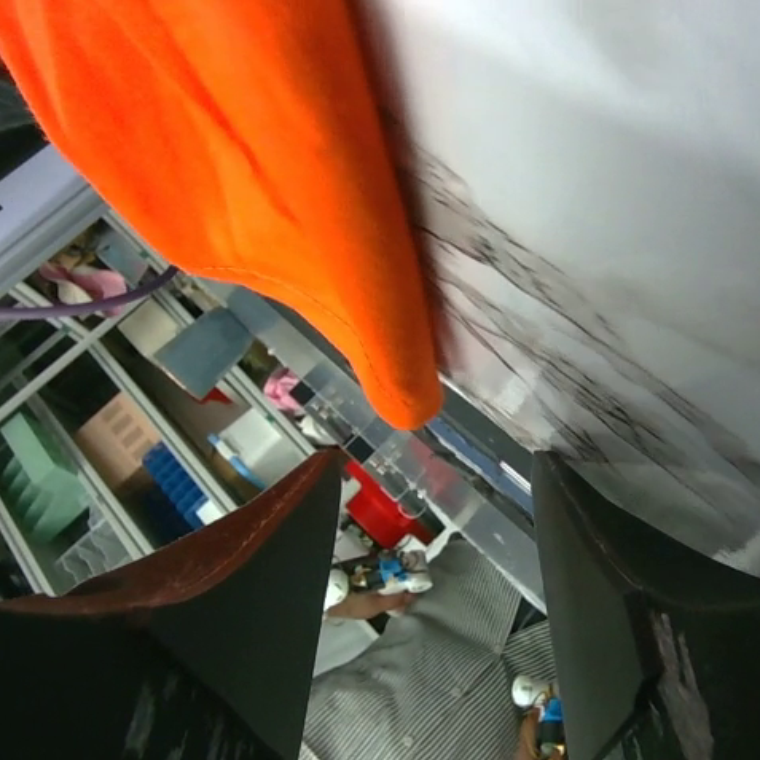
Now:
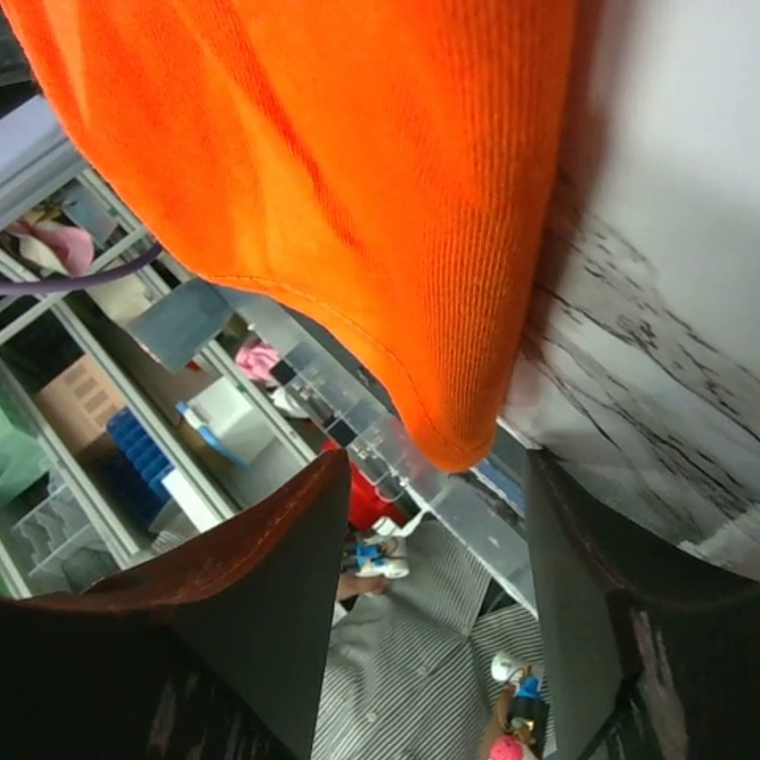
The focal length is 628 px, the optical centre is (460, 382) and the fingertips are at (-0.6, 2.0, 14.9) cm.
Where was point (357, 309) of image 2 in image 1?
[313, 286]
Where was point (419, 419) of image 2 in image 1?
[372, 383]
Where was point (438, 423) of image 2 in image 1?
[383, 380]
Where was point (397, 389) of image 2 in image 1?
[356, 360]
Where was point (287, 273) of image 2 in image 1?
[252, 257]
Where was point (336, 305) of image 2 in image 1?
[297, 284]
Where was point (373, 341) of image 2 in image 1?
[332, 315]
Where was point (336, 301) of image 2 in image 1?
[296, 280]
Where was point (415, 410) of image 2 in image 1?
[368, 375]
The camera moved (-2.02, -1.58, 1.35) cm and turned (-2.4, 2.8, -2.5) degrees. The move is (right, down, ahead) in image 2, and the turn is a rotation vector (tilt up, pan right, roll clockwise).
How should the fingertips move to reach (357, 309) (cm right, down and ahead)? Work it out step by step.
Match in image 1: (313, 286)
Lens distortion: small
Without the rotation = (313, 286) rotated by (2.4, -2.8, 2.5) degrees = (284, 250)
Shift in x = 284 − 357 = -73 px
Pixels from centre = 284 − 460 = -176 px
Depth = (focal length × move right − pixels from centre × move ahead) ÷ shift = (628 × (-2.02) − (-176) × 1.35) ÷ (-73) = (-1268.56 − (-237.6)) ÷ (-73) = -1030.96 ÷ (-73) = 14.1 cm
Right of the camera = (x − centre x) × depth ÷ focal length = (357 − 460) × 14.1 ÷ 628 = -2.3 cm
Down from the camera = (y − centre y) × depth ÷ focal length = (309 − 382) × 14.1 ÷ 628 = -1.6 cm
From the fingertips = (right, down, depth) − fingertips = (-2.3, -1.6, 14.1) − (-0.6, 2.0, 14.9) = (-1.7, -3.6, -0.8) cm
Would closing now pinch that exact spot? no
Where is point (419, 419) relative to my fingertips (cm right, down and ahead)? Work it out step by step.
Match in image 1: (372, 383)
Lens distortion: small
Without the rotation = (372, 383) rotated by (2.4, -2.8, 2.5) degrees = (341, 352)
Shift in x = 341 − 419 = -78 px
Pixels from centre = 341 − 460 = -119 px
Depth = (focal length × move right − pixels from centre × move ahead) ÷ shift = (628 × (-2.02) − (-119) × 1.35) ÷ (-78) = (-1268.56 − (-160.65)) ÷ (-78) = -1107.91 ÷ (-78) = 14.2 cm
Right of the camera = (x − centre x) × depth ÷ focal length = (419 − 460) × 14.2 ÷ 628 = -0.9 cm
Down from the camera = (y − centre y) × depth ÷ focal length = (419 − 382) × 14.2 ÷ 628 = 0.8 cm
From the fingertips = (right, down, depth) − fingertips = (-0.9, 0.8, 14.2) − (-0.6, 2.0, 14.9) = (-0.3, -1.2, -0.7) cm
Would closing now pinch that exact spot? maybe
